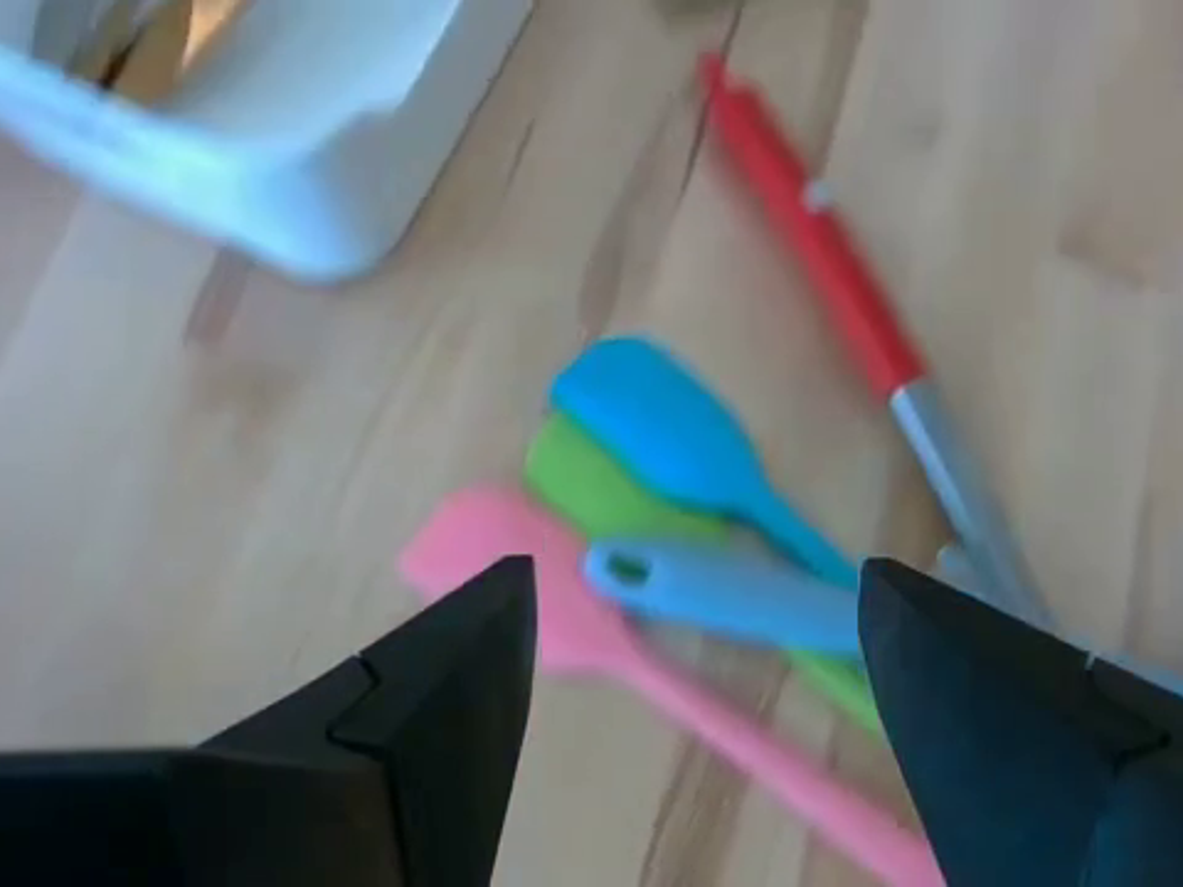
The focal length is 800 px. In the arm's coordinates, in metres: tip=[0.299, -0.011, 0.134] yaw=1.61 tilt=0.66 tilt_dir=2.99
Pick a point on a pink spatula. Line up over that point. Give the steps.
Pink spatula: at (486, 526)
Spot straight below the gripper: (602, 643)
Error right in the image ~ -0.034 m
Error up in the image ~ 0.032 m
Image right, in the arm's axes = (cos(yaw), sin(yaw)) = (cos(1.61), sin(1.61)) = (-0.039, 0.999)
Image up, in the arm's axes = (-sin(yaw), cos(yaw)) = (-0.999, -0.039)
Move = error right * image right + error up * image up = -0.034 * (-0.039, 0.999) + 0.032 * (-0.999, -0.039) = (-0.031, -0.035) m
New position = tip + move = (0.299, -0.011) + (-0.031, -0.035) = (0.268, -0.046) m
Distance to move = sqrt((-0.031)**2 + (-0.035)**2) = 0.047 m
Lined up before moving (within 0.02 m)? 0.047 >= 0.02, so no
